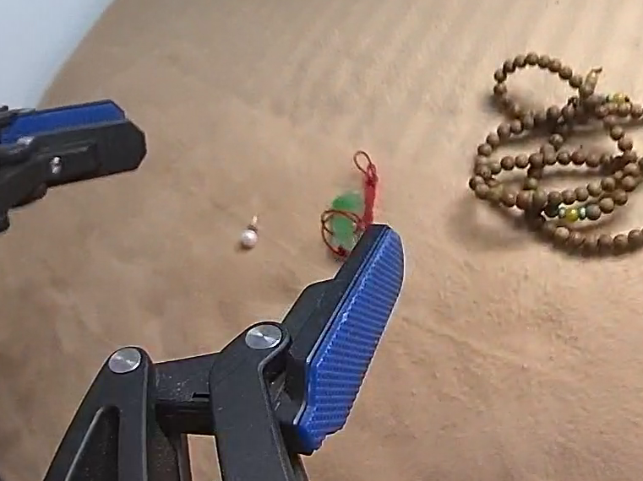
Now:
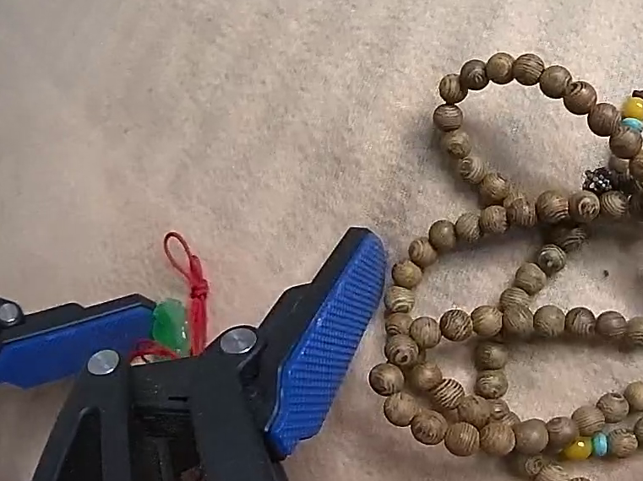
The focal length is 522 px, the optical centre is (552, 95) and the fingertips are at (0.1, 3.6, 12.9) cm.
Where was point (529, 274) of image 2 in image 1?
[546, 147]
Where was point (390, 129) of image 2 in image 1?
[477, 95]
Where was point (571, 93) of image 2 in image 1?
[560, 70]
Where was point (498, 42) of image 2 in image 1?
[525, 52]
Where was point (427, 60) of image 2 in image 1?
[492, 65]
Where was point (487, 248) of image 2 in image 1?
[524, 138]
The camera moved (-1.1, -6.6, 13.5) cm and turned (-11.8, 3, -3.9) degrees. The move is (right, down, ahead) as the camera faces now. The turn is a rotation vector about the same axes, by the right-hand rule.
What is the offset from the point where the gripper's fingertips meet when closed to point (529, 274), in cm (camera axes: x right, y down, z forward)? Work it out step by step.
In image 1: (546, 147)
Lens distortion: small
Without the rotation = (546, 147) rotated by (11.8, -3, 3.9) degrees = (519, 38)
Parallax in y = 38 − 274 = -236 px
Pixels from centre = 38 − 95 = -57 px
Depth = (focal length × move down − pixels from centre × move ahead) / parallax = (522 × (-6.6) − (-57) × 13.5) / (-236) = (-3445.2 − (-769.5)) / (-236) = -2675.7 / (-236) = 11.3 cm
Right of the camera ≈ -0.5 cm
Down from the camera ≈ 4.1 cm
Offset = (right, down, depth) − fingertips = (-0.5, 4.1, 11.3) − (0.1, 3.6, 12.9) = (-0.6, 0.5, -1.6) cm
Between the fingers? yes
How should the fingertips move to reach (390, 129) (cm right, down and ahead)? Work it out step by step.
In image 1: (477, 95)
Lens distortion: small
Without the rotation = (477, 95) rotated by (11.8, -3, 3.9) degrees = (451, -21)
Parallax in y = -21 − 129 = -150 px
Pixels from centre = -21 − 95 = -116 px
Depth = (focal length × move down − pixels from centre × move ahead) / parallax = (522 × (-6.6) − (-116) × 13.5) / (-150) = (-3445.2 − (-1566)) / (-150) = -1879.2 / (-150) = 12.5 cm
Right of the camera = (x − centre x) × depth / focal length = (390 − 552) × 12.5 / 522 = -3.9 cm
Down from the camera = (y − centre y) × depth / focal length = (129 − 95) × 12.5 / 522 = 0.8 cm
Offset = (right, down, depth) − fingertips = (-3.9, 0.8, 12.5) − (0.1, 3.6, 12.9) = (-4.0, -2.8, -0.4) cm
Between the fingers? no
